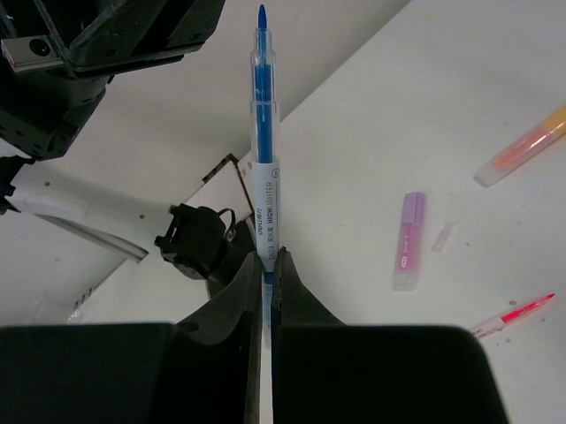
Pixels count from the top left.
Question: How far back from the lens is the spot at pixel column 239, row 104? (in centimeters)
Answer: 71.7cm

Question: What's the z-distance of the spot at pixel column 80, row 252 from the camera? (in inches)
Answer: 33.3in

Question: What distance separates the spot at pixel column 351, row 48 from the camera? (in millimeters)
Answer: 706mm

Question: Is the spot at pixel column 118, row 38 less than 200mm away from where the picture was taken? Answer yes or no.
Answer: Yes

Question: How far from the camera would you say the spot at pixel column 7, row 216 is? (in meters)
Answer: 0.738m

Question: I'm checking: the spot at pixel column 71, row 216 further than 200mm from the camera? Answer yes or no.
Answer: Yes

